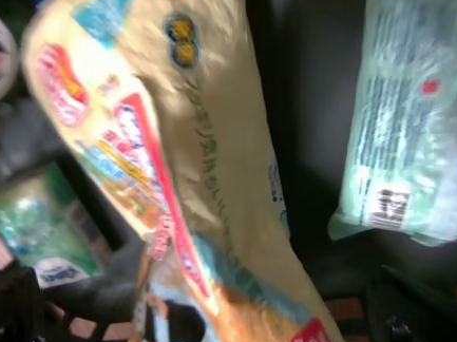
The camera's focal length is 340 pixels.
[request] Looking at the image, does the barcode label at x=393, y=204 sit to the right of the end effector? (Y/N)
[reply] Y
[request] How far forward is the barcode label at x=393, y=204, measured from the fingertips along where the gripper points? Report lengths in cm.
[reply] 6.0 centimetres
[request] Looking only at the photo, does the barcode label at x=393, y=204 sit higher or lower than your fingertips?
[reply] higher
